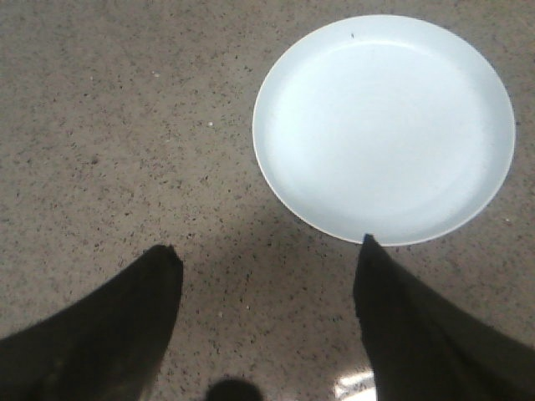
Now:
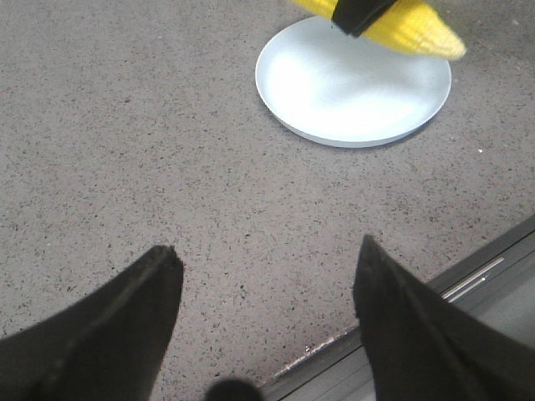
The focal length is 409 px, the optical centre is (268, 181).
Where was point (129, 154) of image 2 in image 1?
[106, 245]
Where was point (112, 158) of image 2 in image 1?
[86, 252]
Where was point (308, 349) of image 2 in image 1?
out of view
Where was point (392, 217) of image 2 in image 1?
hidden
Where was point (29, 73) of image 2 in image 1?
out of view
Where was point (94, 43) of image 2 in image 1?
[42, 63]
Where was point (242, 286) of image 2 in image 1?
out of view
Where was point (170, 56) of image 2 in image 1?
[141, 85]
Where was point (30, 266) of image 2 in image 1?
out of view
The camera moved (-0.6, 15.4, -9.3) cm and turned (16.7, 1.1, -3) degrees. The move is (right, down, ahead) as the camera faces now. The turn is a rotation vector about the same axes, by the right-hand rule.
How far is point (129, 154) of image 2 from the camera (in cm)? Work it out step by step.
Same point in image 1: (106, 245)
Lens distortion: small
Corrected for the turn = (106, 245) rotated by (-16.7, -1.1, 3) degrees = (75, 368)
Disparity in y = 368 − 154 = 214 px
Pixels from centre = 368 − 181 = 187 px
Depth = (focal length × move down − pixels from centre × move ahead) / disparity = (409 × 15.4 − 187 × (-9.3)) / 214 = (6298.6 − (-1739.1)) / 214 = 8037.7 / 214 = 37.6 cm
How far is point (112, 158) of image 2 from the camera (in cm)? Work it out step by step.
Same point in image 1: (86, 252)
Lens distortion: small
Corrected for the turn = (86, 252) rotated by (-16.7, -1.1, 3) degrees = (51, 375)
Disparity in y = 375 − 158 = 217 px
Pixels from centre = 375 − 181 = 194 px
Depth = (focal length × move down − pixels from centre × move ahead) / disparity = (409 × 15.4 − 194 × (-9.3)) / 217 = (6298.6 − (-1804.2)) / 217 = 8102.8 / 217 = 37.3 cm
